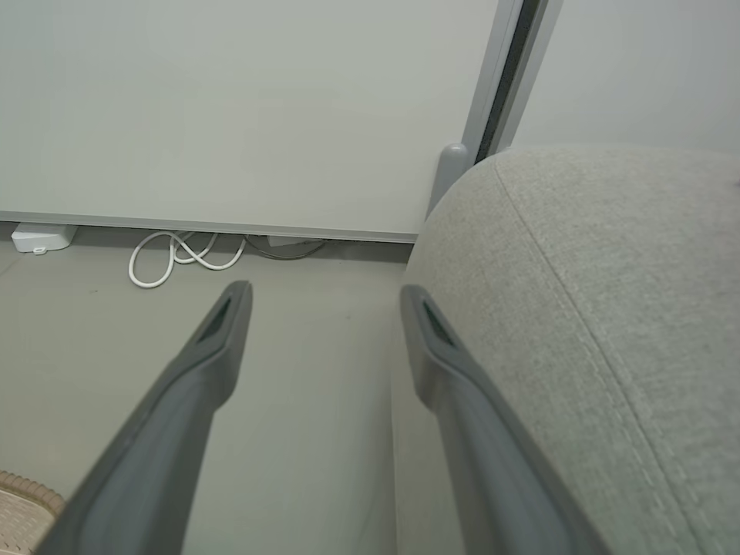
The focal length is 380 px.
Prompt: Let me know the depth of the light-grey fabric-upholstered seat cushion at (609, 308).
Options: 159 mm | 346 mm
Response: 159 mm

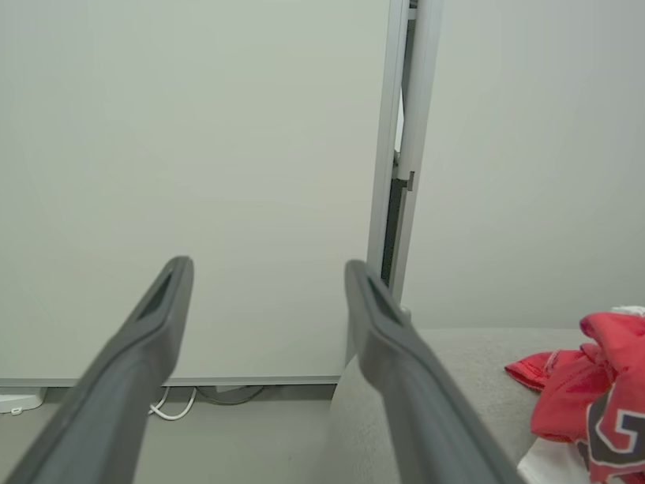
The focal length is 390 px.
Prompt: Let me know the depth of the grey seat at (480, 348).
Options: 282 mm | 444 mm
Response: 444 mm

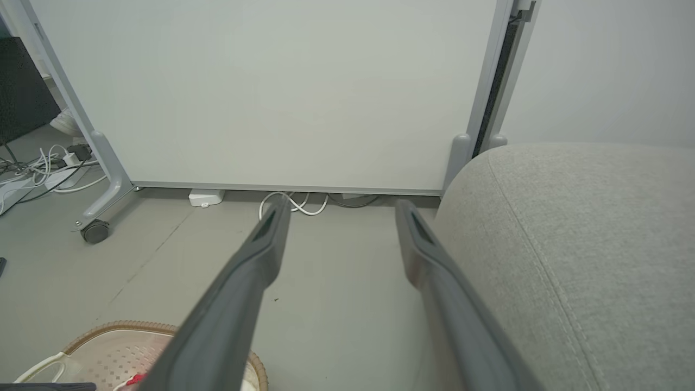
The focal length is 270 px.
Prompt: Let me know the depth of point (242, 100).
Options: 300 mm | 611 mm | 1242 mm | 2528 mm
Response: 611 mm

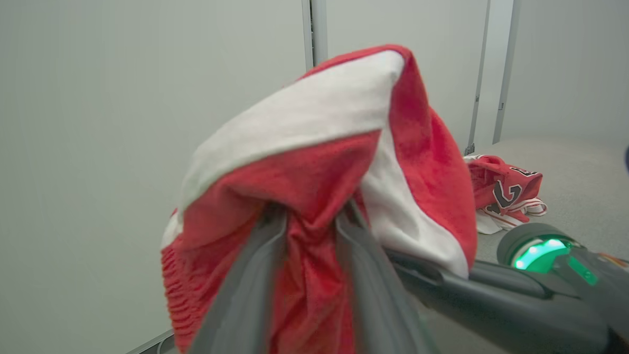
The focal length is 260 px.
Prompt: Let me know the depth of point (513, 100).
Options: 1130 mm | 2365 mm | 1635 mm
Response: 1130 mm

